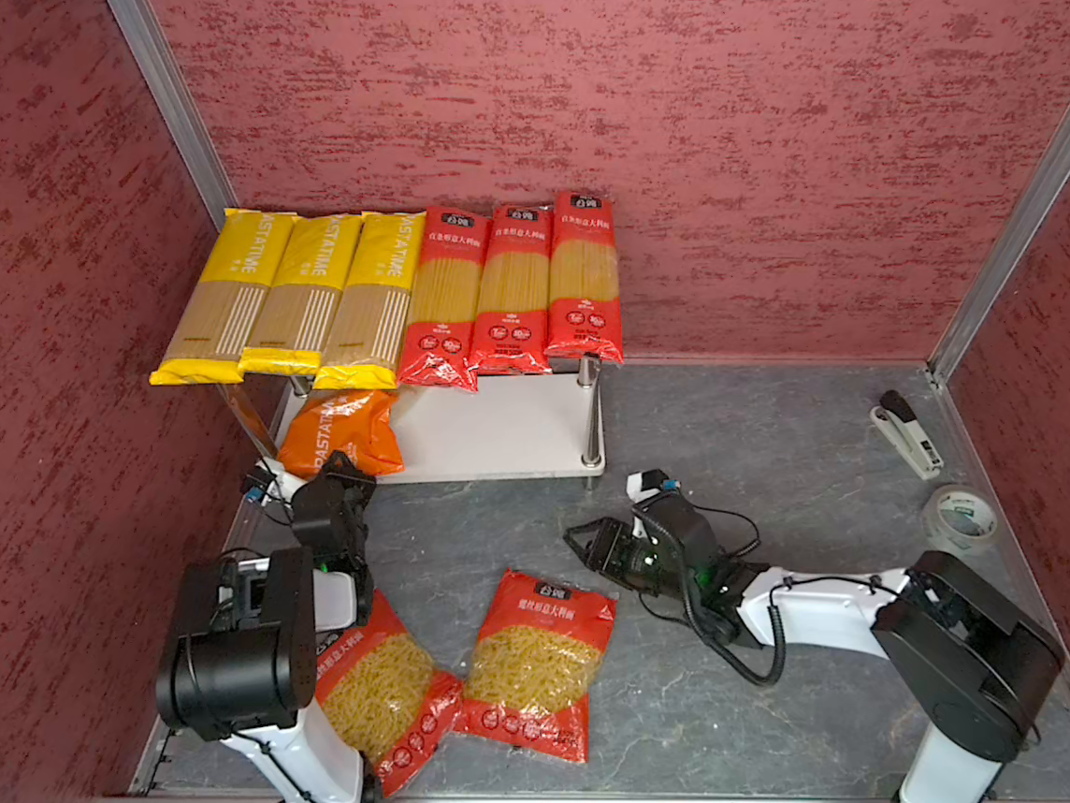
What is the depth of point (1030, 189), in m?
0.981
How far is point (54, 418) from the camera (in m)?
0.712
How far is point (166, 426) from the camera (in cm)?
89.9
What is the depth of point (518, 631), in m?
0.874
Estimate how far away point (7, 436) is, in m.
0.653
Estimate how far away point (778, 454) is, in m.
1.117
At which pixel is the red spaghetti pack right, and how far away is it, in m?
(584, 323), 0.756 m
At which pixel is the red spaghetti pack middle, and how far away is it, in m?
(513, 313), 0.758 m
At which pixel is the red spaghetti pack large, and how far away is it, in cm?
(447, 279), 80.0 cm
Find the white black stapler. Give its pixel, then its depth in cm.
(907, 436), 109.3 cm
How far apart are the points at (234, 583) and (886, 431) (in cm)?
98.3
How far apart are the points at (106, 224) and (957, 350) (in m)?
1.307
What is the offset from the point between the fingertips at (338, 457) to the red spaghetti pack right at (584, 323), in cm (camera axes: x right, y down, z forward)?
34.5, -15.8, -19.1
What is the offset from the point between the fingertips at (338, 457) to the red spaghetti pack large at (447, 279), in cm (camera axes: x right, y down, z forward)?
18.4, -21.6, -14.6
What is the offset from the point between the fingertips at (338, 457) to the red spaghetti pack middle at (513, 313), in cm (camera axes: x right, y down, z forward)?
26.7, -16.9, -18.8
